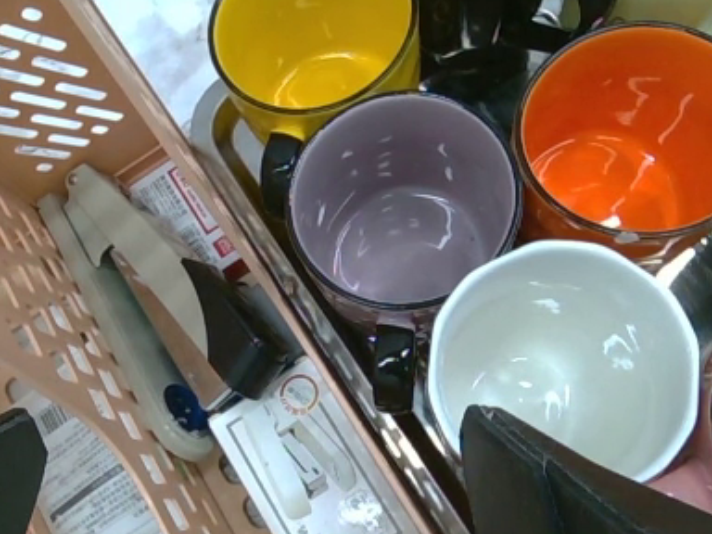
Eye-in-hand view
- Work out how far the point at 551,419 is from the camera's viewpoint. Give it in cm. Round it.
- 27 centimetres
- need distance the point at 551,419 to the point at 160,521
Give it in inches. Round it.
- 6 inches
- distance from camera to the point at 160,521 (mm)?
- 254 millimetres
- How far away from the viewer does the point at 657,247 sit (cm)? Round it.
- 28 centimetres
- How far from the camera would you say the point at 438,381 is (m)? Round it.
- 0.23 metres
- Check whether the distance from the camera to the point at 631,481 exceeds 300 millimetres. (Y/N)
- N
